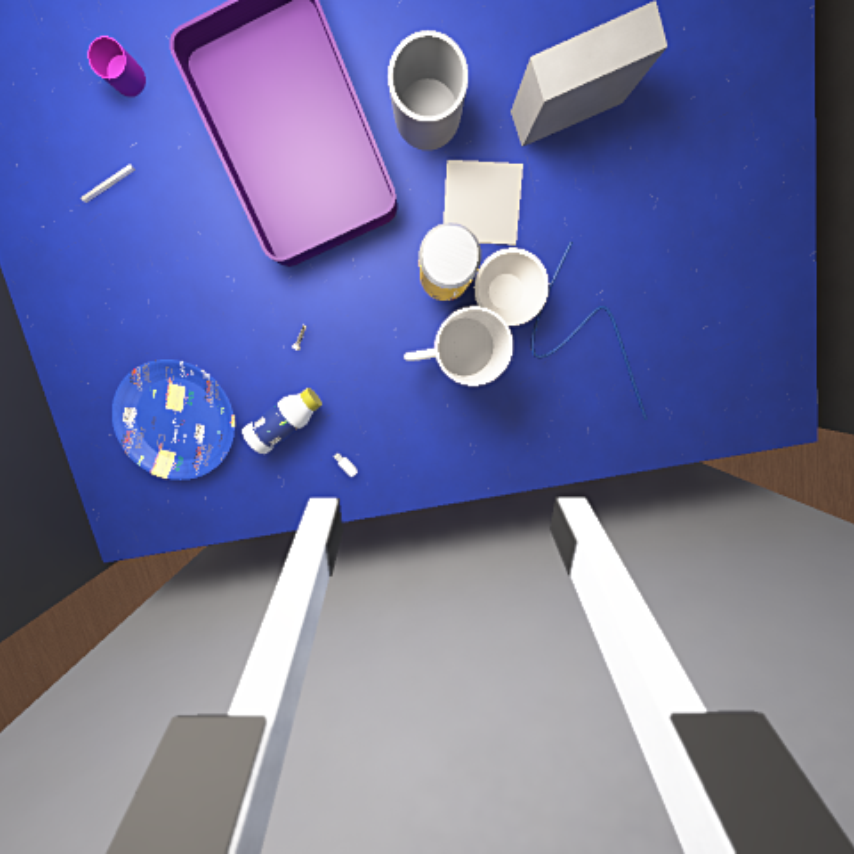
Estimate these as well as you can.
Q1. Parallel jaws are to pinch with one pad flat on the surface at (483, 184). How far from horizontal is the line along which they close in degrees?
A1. 90

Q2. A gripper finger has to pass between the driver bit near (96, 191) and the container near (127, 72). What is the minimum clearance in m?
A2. 0.078

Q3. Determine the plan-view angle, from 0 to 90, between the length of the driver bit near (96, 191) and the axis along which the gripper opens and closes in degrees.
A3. 30

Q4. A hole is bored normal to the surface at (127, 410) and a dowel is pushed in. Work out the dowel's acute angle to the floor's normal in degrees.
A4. 25

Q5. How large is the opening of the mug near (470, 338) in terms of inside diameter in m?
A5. 0.082

